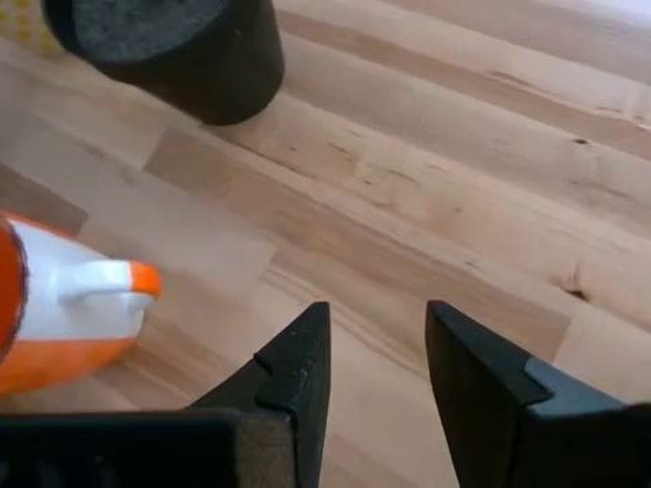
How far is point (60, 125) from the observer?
1.121 ft

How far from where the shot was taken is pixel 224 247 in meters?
0.287

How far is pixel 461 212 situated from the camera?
0.257 m

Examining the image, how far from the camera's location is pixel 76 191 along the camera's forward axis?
0.323 meters

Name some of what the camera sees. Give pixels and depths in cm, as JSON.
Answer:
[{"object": "pot", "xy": [172, 53], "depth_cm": 21.0}]

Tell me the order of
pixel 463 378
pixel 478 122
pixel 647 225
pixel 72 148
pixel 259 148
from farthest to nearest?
pixel 72 148 → pixel 259 148 → pixel 478 122 → pixel 647 225 → pixel 463 378

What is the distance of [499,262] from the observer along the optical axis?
9.67 inches

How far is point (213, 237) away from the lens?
0.290m

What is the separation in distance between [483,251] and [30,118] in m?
0.352

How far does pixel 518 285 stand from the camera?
0.789ft

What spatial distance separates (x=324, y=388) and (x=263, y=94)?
24.2 cm

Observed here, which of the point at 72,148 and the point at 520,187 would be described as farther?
the point at 72,148

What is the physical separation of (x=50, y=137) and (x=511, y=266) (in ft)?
1.121

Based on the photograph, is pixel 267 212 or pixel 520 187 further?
pixel 267 212

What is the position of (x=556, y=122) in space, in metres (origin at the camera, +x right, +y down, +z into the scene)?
(0.138, -0.072, 0.256)

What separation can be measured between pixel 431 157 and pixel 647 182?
119 millimetres

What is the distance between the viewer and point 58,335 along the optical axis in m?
0.204

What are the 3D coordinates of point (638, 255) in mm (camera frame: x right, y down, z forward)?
(169, 6, 230)
